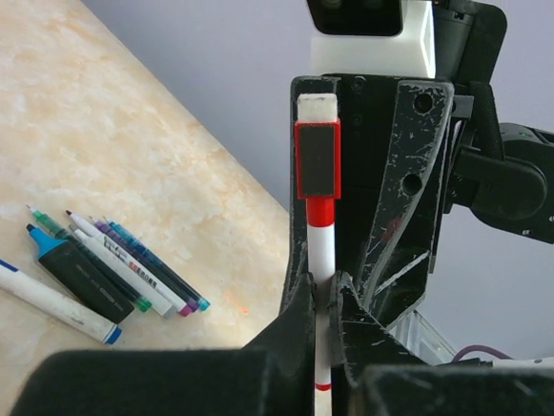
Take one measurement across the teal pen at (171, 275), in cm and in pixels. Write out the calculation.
Actual span: about 11.7 cm
Edges: (109, 219), (206, 307)
Apparent span = sqrt((206 - 109)^2 + (307 - 219)^2) = 131 px
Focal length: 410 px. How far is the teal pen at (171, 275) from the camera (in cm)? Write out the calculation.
Depth = focal length * actual span / apparent span = 410 * 11.7 / 131 = 36.6 cm
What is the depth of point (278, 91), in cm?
60.2
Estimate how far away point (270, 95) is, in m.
0.609
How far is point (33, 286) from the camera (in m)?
0.281
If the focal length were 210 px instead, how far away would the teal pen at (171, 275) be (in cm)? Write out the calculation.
Depth = focal length * actual span / apparent span = 210 * 11.7 / 131 = 18.8 cm
